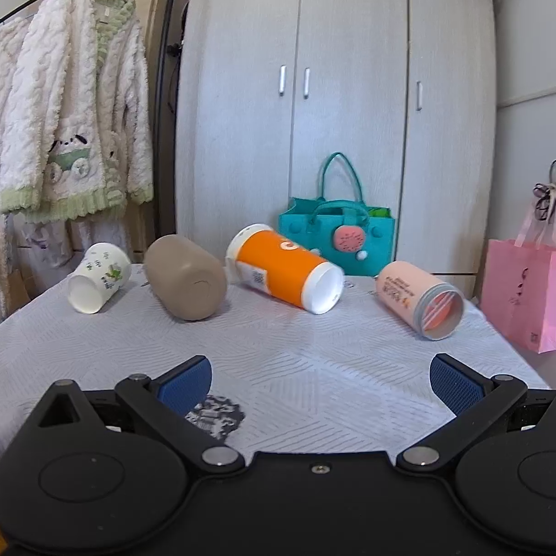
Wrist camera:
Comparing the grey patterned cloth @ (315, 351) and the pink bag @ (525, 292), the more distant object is the pink bag.
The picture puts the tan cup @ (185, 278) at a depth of 12.7 in.
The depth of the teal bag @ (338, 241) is 33.0 in.
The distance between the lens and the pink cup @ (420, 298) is 13.3 in.
